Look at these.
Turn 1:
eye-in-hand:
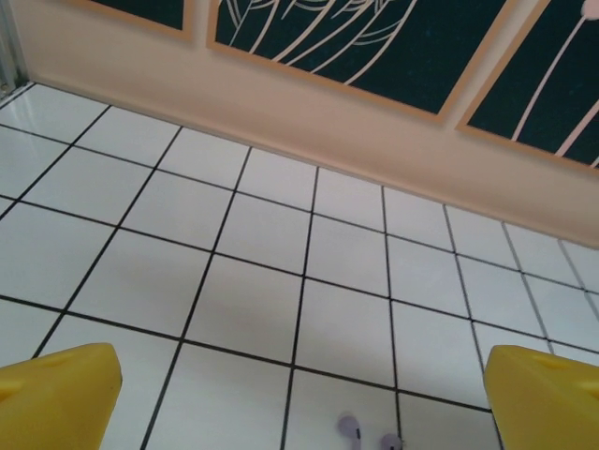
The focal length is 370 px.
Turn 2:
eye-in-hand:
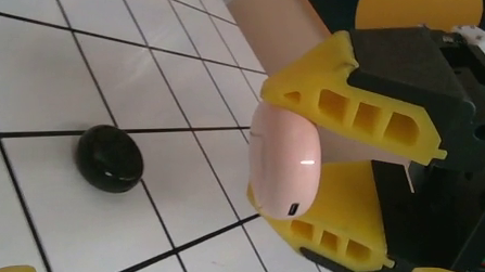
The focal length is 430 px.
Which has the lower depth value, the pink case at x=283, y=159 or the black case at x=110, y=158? The pink case.
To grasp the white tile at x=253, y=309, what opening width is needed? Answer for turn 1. 9.4 centimeters.
